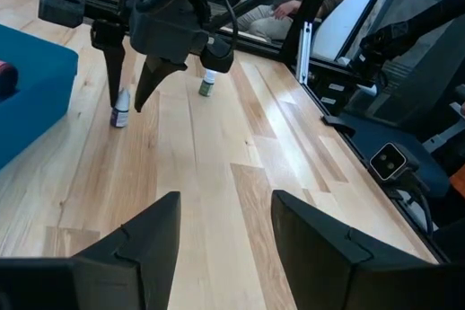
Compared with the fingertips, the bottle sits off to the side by 0.104 m to the left.
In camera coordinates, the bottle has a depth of 0.329 m.
